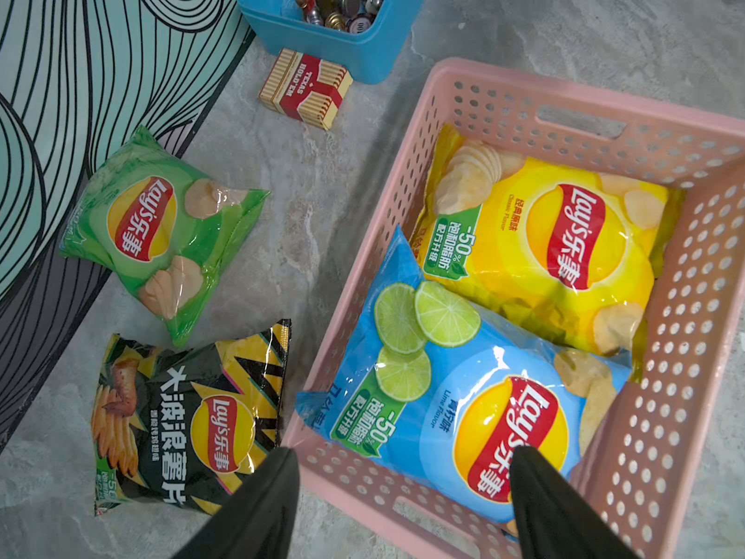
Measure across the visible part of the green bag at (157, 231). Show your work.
Actual span: about 17.2 cm
Opposite edges: (85, 190), (223, 270)
Span in the image = sqrt((223 - 85)^2 + (270 - 190)^2) = 160 px
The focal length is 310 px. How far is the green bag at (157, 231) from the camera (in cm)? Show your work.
Distance = focal length * actual span / span in the image = 310 * 17.2 / 160 = 33.3 cm
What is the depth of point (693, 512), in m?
0.25
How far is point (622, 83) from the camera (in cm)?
31.8
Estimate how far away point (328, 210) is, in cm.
35.4
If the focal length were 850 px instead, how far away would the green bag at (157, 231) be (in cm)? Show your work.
Distance = focal length * actual span / span in the image = 850 * 17.2 / 160 = 91.4 cm
